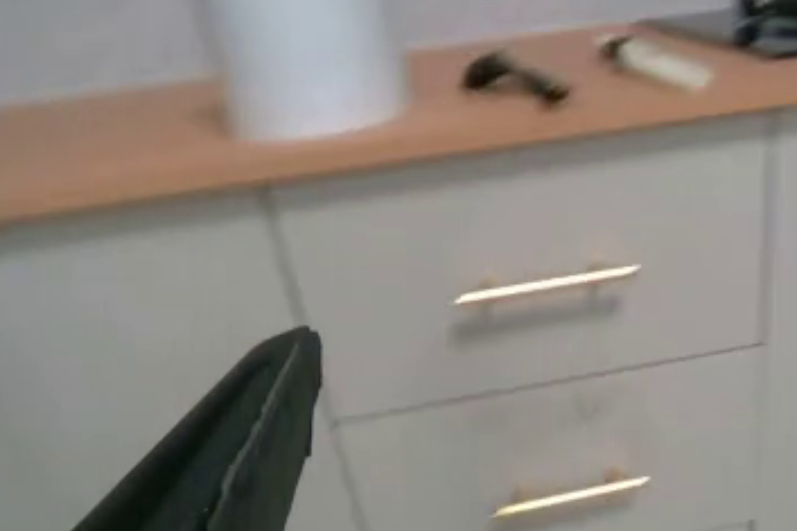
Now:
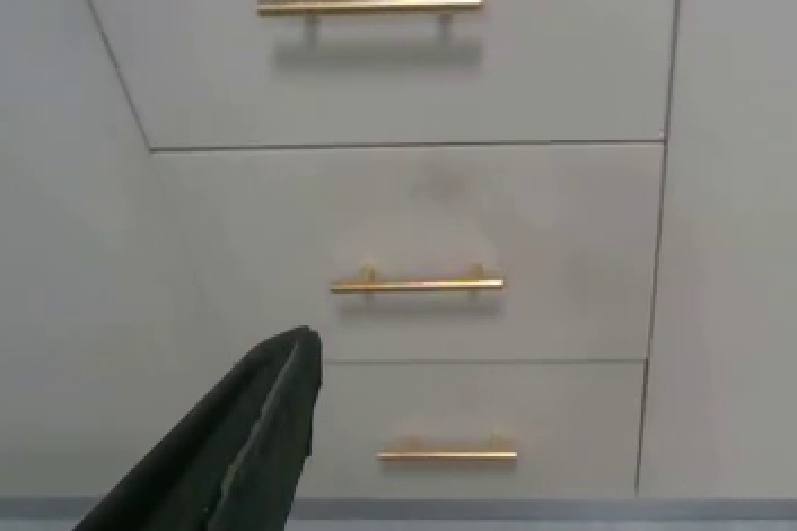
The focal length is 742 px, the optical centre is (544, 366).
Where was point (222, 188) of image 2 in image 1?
[394, 447]
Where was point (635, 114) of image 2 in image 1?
[734, 327]
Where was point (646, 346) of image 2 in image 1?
[751, 509]
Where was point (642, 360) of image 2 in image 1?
[748, 522]
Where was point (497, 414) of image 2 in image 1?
out of view
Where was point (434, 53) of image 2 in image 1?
[582, 312]
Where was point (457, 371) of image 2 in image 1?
out of view
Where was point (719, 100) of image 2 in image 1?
out of view
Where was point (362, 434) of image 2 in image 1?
out of view
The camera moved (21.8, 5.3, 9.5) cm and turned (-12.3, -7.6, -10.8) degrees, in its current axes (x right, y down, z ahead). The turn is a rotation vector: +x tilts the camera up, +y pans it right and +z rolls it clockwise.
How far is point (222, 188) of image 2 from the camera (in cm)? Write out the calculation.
Match in image 1: (394, 447)
Lens distortion: small
With the camera's turn undone = (394, 447) rotated by (12.3, 7.6, 10.8) degrees = (496, 268)
Shift in x = 496 - 222 = 274 px
Pixels from centre = 496 - 544 = -48 px
Depth = (focal length * move right - pixels from centre * move ahead) / shift = (742 * 21.8 - (-48) * 9.5) / 274 = (16175.6 - (-456)) / 274 = 16631.6 / 274 = 60.7 cm
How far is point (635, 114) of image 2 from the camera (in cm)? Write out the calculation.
Match in image 1: (734, 327)
Lens distortion: small
With the camera's turn undone = (734, 327) rotated by (12.3, 7.6, 10.8) degrees = (871, 208)
Shift in x = 871 - 635 = 236 px
Pixels from centre = 871 - 544 = 327 px
Depth = (focal length * move right - pixels from centre * move ahead) / shift = (742 * 21.8 - 327 * 9.5) / 236 = (16175.6 - 3106.5) / 236 = 13069.1 / 236 = 55.4 cm
